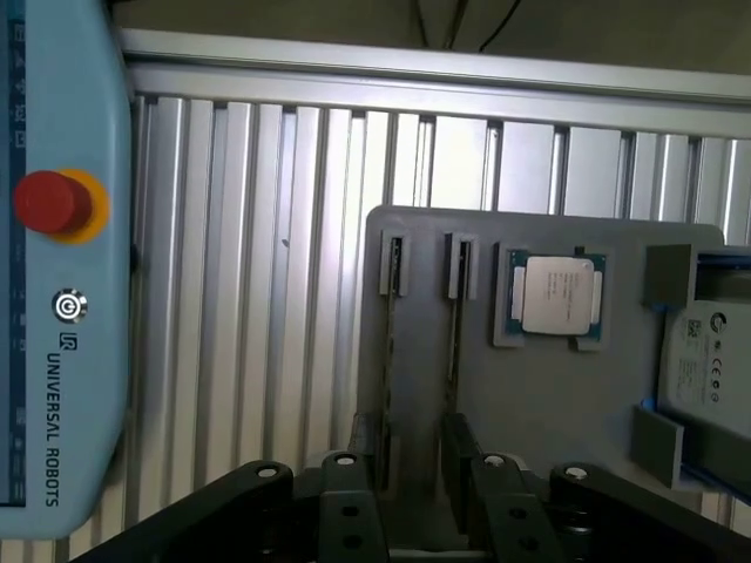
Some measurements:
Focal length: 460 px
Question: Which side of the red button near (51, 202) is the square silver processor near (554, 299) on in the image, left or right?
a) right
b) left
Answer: a)

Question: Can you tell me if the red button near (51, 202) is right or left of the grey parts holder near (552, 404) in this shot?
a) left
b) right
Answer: a)

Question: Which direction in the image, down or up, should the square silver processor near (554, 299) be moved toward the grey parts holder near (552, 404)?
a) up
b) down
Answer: b)

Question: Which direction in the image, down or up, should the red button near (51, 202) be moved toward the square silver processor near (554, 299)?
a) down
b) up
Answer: a)

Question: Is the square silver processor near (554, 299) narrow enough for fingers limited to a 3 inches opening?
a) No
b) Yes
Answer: b)

